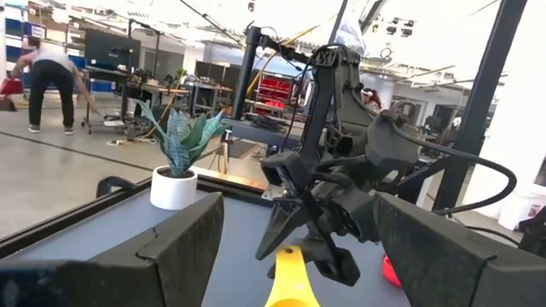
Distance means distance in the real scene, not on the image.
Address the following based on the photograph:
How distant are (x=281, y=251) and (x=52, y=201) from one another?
263.7 cm

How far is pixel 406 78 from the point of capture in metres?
4.39

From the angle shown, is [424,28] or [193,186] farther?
[424,28]

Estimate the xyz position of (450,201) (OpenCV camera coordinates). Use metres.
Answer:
(0.430, 0.111, 0.675)

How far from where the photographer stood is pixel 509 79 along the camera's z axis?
3.29 m

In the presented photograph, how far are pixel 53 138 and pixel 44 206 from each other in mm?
2174

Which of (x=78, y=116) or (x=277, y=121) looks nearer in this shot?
(x=277, y=121)

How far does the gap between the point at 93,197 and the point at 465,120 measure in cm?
275.1

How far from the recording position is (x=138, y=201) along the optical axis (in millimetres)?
629

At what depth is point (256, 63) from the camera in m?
1.21

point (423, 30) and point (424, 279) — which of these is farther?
point (423, 30)

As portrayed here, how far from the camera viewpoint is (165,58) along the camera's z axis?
508.6 cm

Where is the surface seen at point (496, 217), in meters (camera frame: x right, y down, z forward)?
(2.844, 0.791, 3.521)

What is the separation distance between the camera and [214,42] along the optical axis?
5005 mm

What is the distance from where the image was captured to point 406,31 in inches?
165.92

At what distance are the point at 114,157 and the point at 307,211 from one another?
3825 mm

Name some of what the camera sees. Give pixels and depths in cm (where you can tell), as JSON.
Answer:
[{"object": "yellow handle", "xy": [289, 277]}, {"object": "plant pot", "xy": [175, 187], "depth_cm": 61.2}]

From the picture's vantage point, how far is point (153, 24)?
16.656ft
